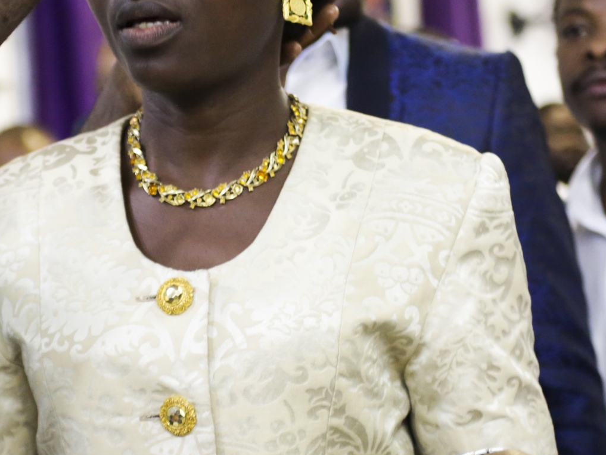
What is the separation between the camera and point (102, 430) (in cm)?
124

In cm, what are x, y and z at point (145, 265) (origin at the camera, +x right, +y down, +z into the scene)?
(-17, 4, 126)

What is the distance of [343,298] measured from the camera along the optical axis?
122 centimetres

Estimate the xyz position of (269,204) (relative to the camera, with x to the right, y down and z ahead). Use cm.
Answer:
(-4, -2, 132)

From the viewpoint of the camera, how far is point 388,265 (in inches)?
48.8

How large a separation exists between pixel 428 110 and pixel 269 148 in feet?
1.67

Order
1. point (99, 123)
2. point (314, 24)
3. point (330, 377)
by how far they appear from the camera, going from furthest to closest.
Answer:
point (99, 123) > point (314, 24) > point (330, 377)

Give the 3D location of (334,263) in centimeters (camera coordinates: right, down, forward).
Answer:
(3, 4, 124)

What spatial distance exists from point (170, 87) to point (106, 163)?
144 millimetres

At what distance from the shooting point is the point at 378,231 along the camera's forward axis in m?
1.26

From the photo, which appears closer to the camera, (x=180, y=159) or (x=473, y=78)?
(x=180, y=159)

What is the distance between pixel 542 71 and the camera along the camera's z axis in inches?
312

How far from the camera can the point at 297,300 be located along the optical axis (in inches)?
48.0

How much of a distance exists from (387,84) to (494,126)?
186mm

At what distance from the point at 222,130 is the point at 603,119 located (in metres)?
1.28

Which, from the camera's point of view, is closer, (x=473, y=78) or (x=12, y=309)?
(x=12, y=309)

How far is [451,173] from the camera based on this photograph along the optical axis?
4.24 ft

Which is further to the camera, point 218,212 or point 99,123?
point 99,123

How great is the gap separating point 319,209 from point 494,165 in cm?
20

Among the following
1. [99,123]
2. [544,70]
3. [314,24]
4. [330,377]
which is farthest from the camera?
[544,70]

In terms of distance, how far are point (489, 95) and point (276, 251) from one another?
66 centimetres

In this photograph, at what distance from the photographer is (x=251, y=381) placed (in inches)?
47.4

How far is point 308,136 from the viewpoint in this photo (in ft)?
4.45
